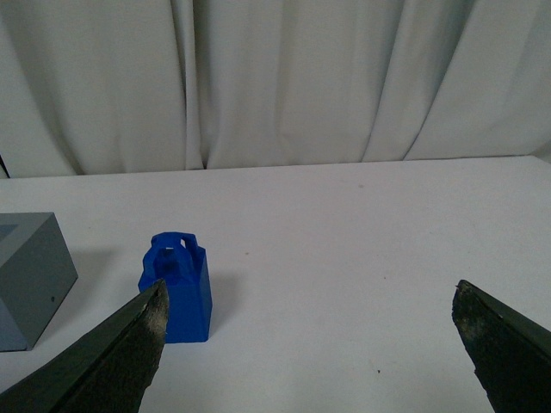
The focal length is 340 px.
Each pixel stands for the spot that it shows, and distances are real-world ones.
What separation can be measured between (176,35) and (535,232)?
55.2 cm

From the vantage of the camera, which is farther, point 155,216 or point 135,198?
point 135,198

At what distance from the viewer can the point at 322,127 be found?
585mm

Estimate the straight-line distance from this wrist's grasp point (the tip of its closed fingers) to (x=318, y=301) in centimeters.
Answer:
25.2

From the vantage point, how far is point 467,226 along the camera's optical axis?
1.513ft

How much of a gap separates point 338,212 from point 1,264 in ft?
1.248

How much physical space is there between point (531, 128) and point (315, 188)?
436 mm

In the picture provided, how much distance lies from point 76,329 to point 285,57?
432 mm

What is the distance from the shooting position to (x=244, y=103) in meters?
0.538

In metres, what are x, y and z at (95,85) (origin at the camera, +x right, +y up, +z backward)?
(-0.264, 0.184, -0.498)

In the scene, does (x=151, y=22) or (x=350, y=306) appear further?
(x=151, y=22)

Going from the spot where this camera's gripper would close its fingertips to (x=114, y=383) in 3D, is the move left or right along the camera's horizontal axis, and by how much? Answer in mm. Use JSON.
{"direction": "left", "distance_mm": 42}

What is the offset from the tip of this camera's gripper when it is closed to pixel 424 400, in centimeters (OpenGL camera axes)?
(10.2, -11.9, -15.2)

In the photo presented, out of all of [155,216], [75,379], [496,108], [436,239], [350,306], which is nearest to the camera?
[75,379]

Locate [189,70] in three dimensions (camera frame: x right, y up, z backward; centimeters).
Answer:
(-12.2, 20.0, -48.5)

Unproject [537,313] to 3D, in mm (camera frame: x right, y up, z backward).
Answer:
(253, -100, -329)

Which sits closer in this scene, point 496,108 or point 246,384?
point 246,384

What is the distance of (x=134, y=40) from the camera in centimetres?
45.9

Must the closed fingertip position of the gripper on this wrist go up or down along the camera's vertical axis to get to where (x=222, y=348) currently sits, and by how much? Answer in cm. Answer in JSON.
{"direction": "down", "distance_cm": 9.5}

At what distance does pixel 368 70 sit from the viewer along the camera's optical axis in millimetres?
529

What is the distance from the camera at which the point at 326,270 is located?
38.1 cm

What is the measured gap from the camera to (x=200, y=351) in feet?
0.947

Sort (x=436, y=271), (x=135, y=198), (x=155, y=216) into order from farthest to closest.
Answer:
(x=135, y=198) → (x=155, y=216) → (x=436, y=271)

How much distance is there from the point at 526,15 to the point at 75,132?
703 millimetres

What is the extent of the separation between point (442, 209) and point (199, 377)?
15.93 inches

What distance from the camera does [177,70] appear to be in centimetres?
48.8

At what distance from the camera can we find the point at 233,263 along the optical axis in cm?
39.0
